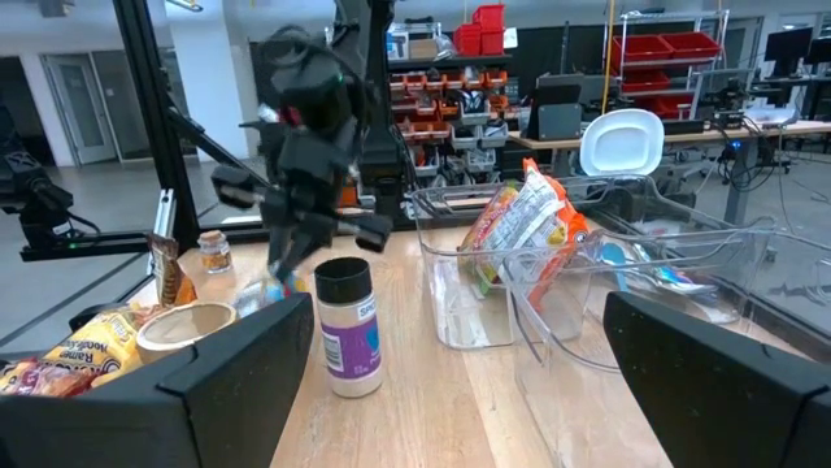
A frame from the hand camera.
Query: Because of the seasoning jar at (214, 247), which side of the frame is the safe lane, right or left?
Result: right
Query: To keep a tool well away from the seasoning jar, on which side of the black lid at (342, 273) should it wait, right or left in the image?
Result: right
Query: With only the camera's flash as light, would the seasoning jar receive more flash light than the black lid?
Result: no
